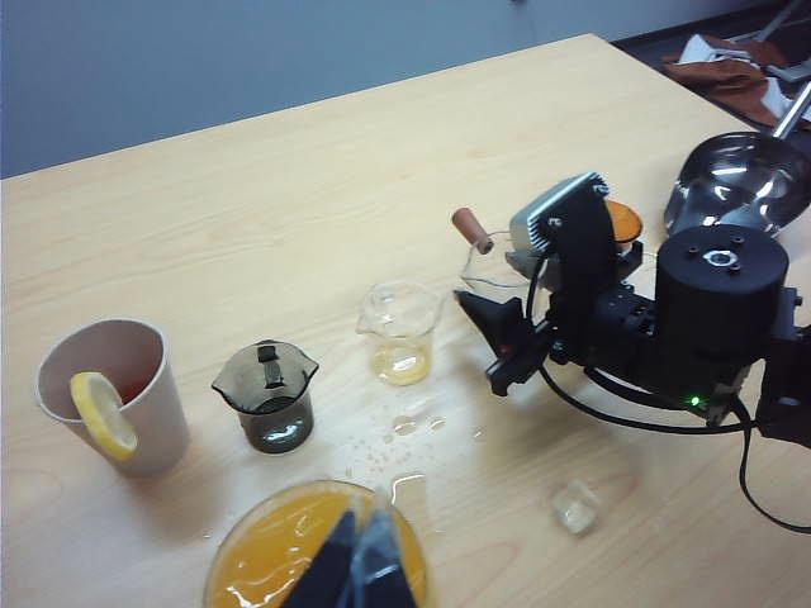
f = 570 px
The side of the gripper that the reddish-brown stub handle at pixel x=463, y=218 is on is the right.
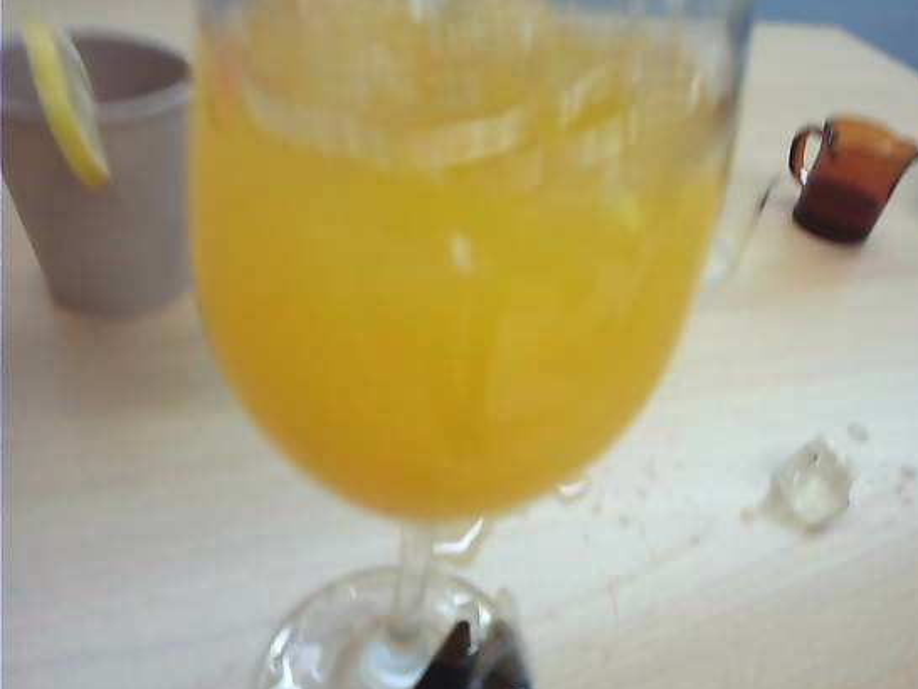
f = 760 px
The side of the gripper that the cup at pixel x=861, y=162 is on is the right.
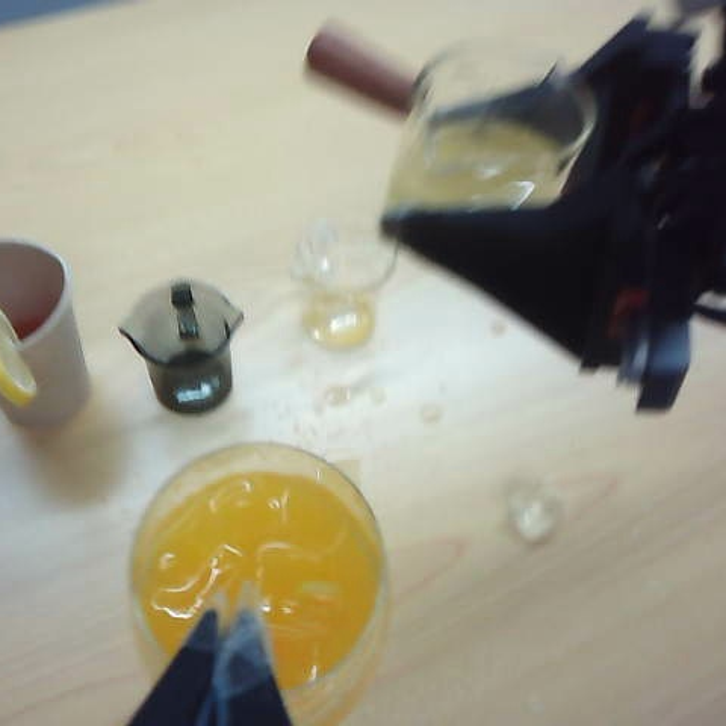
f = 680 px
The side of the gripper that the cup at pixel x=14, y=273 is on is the left.
